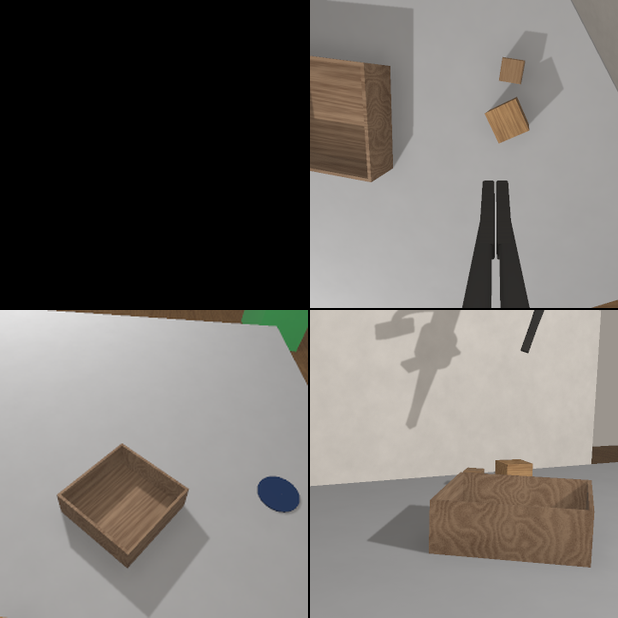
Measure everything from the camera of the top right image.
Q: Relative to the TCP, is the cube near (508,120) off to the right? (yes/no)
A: yes
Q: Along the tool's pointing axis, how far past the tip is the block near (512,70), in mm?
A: approximately 208 mm
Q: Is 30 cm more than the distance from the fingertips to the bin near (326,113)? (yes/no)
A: no
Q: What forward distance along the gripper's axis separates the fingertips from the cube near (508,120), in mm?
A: approximately 174 mm
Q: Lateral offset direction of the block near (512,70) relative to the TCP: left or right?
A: right
